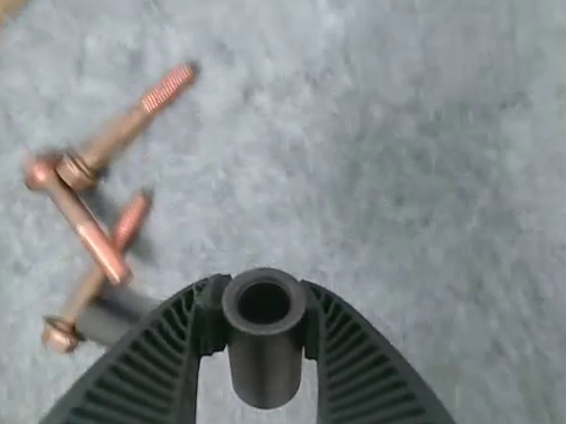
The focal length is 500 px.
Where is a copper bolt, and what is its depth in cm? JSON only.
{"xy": [79, 168], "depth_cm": 22.2}
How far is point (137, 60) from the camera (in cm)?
24.1
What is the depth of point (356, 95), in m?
0.22
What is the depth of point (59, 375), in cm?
22.8
